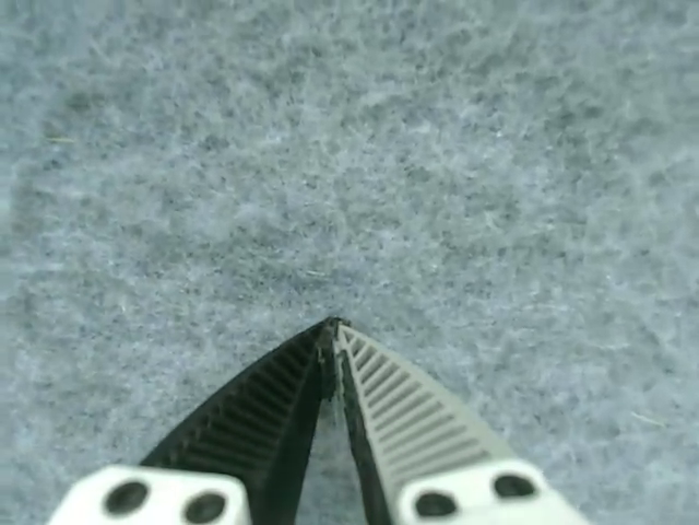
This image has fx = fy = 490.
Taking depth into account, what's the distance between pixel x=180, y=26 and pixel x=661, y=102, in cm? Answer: Approximately 9.5 centimeters.
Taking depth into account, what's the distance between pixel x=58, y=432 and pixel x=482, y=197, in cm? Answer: Approximately 12.5 centimeters.
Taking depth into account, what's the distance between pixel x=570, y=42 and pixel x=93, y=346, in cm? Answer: Approximately 12.6 centimeters.
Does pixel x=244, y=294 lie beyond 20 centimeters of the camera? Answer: No
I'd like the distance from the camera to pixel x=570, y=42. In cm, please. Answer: It's about 9.3 centimeters away.
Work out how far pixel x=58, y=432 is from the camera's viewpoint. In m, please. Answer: Around 0.133 meters.
